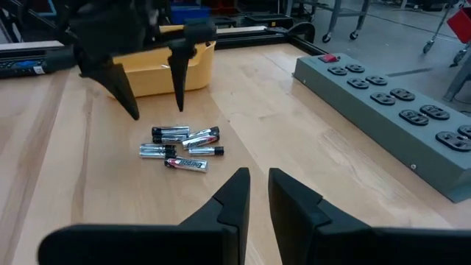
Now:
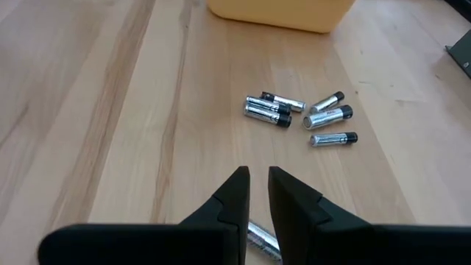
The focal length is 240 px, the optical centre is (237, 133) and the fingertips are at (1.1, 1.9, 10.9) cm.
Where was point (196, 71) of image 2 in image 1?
[99, 141]
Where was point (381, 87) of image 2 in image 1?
[247, 113]
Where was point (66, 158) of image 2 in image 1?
out of view
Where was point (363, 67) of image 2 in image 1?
[233, 103]
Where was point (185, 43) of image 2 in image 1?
[88, 125]
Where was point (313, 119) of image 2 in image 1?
[189, 141]
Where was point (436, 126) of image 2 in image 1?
[289, 127]
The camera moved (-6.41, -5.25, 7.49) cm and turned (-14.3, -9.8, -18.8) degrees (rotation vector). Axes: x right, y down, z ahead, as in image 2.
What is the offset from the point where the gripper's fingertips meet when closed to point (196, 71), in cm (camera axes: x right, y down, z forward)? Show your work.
Match in image 1: (99, 141)
Lens distortion: small
With the camera's turn undone = (99, 141) rotated by (14.3, 9.8, 18.8) degrees = (158, 45)
Shift in x = 158 - 196 = -38 px
Pixels from centre = 158 - 237 = -79 px
Depth = (focal length * move right - pixels from centre * move ahead) / shift = (240 * (-6.41) - (-79) * 7.49) / (-38) = (-1538.4 - (-591.71)) / (-38) = -946.69 / (-38) = 24.9 cm
Right of the camera ≈ -4.4 cm
Down from the camera ≈ -6.5 cm
Offset = (right, down, depth) - fingertips = (-4.4, -6.5, 24.9) - (1.1, 1.9, 10.9) = (-5.5, -8.4, 14.0) cm
Between the fingers? no
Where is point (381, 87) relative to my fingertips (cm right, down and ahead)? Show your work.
Match in image 1: (247, 113)
Lens distortion: small
With the camera's turn undone = (247, 113) rotated by (14.3, 9.8, 18.8) degrees = (307, 62)
Shift in x = 307 - 381 = -74 px
Pixels from centre = 307 - 237 = 70 px
Depth = (focal length * move right - pixels from centre * move ahead) / shift = (240 * (-6.41) - 70 * 7.49) / (-74) = (-1538.4 - 524.3) / (-74) = -2062.7 / (-74) = 27.9 cm
Right of the camera = (x - centre x) * depth / focal length = (381 - 237) * 27.9 / 240 = 16.7 cm
Down from the camera = (y - centre y) * depth / focal length = (87 - 133) * 27.9 / 240 = -5.3 cm
Offset = (right, down, depth) - fingertips = (16.7, -5.3, 27.9) - (1.1, 1.9, 10.9) = (15.6, -7.2, 17.0) cm
Between the fingers? no
